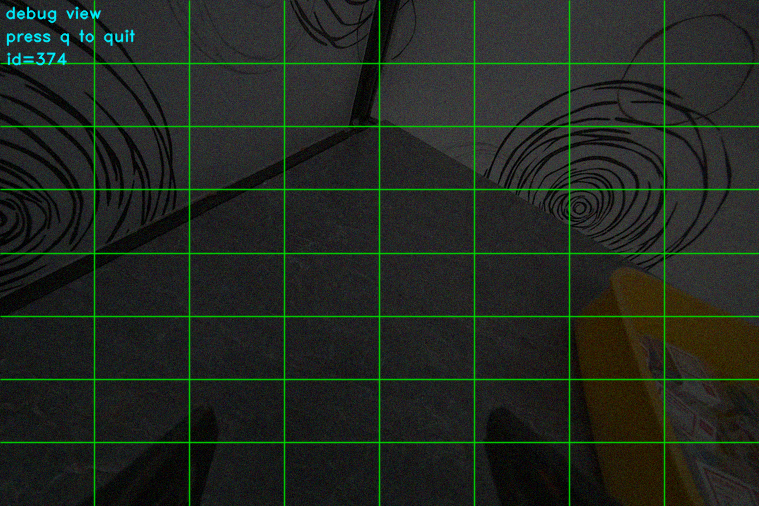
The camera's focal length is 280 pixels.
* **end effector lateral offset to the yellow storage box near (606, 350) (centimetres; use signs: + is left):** -22.5
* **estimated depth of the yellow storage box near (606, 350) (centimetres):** 24.9
